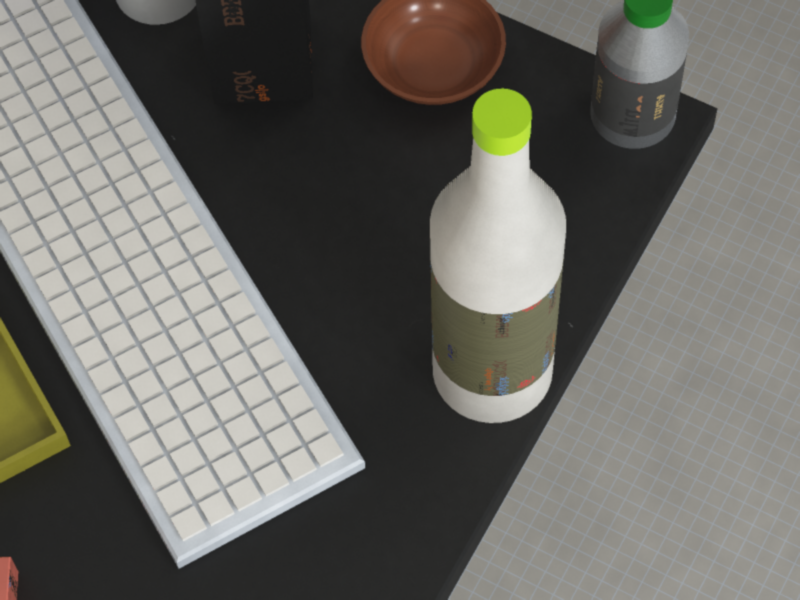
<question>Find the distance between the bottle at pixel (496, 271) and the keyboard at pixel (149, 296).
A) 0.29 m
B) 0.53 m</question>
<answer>A</answer>
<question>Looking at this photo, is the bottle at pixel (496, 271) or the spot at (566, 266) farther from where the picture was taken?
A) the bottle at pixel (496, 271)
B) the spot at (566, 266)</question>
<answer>B</answer>
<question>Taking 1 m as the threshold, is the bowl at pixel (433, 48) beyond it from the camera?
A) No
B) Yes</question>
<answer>B</answer>
